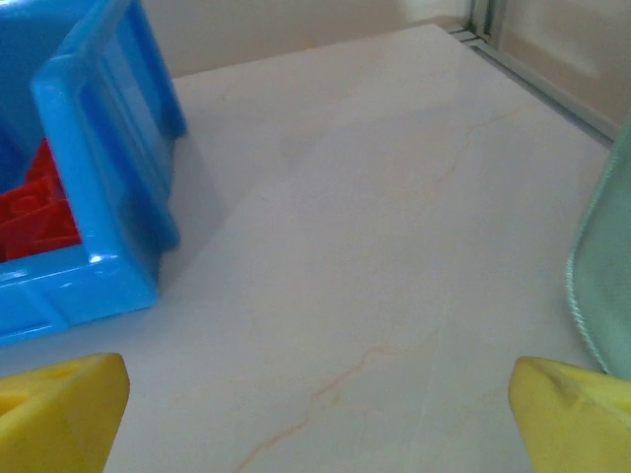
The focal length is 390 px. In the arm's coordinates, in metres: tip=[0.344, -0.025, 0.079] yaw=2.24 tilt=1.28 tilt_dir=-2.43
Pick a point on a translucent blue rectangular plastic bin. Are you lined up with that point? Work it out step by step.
Translucent blue rectangular plastic bin: at (86, 84)
Spot straight below the gripper: (341, 460)
Error right in the picture ≈ -0.091 m
Error up in the picture ≈ 0.112 m
Picture right, in the arm's axes = (cos(yaw), sin(yaw)) = (cos(2.24), sin(2.24)) = (-0.620, 0.784)
Picture up, in the arm's axes = (-sin(yaw), cos(yaw)) = (-0.784, -0.620)
Move = error right * picture right + error up * picture up = -0.091 * (-0.620, 0.784) + 0.112 * (-0.784, -0.620) = (-0.031, -0.141) m
Target = tip + move = (0.344, -0.025) + (-0.031, -0.141) = (0.313, -0.166) m
Distance to move = sqrt((-0.031)^2 + (-0.141)^2) = 0.144 m
Lined up (within 0.02 m)? 0.144 >= 0.02, so no
